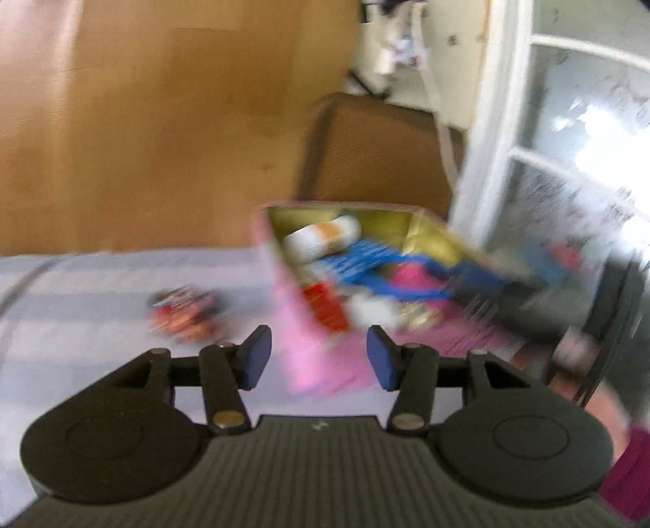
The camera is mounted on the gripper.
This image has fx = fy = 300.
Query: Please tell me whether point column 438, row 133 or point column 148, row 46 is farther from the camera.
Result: Point column 438, row 133, it's more distant.
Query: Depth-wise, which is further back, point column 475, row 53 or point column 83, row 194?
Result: Point column 475, row 53 is deeper.
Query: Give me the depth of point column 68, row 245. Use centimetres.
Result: Looks like 33.6 centimeters.
